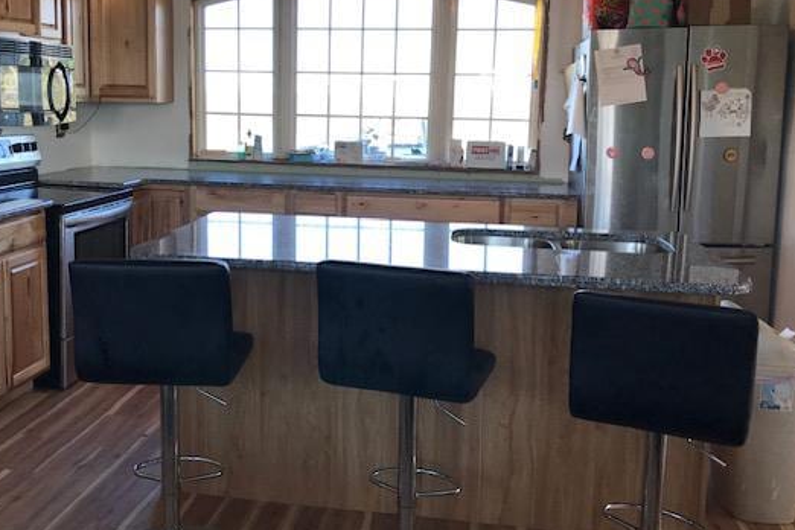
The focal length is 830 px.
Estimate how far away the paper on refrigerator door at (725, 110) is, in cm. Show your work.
Edges: (699, 113), (752, 113)
Actual size ≈ 25.7 cm
Size in the image = 752 - 699 = 53 px
Depth = focal length × actual size / size in the image = 830 × 25.7 / 53 = 402.5 cm
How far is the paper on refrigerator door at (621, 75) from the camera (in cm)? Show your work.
Edges: (617, 47), (623, 105)
Actual size ≈ 29.2 cm
Size in the image = √((623 - 617)² + (105 - 47)²) = 58 px
Depth = focal length × actual size / size in the image = 830 × 29.2 / 58 = 417.9 cm
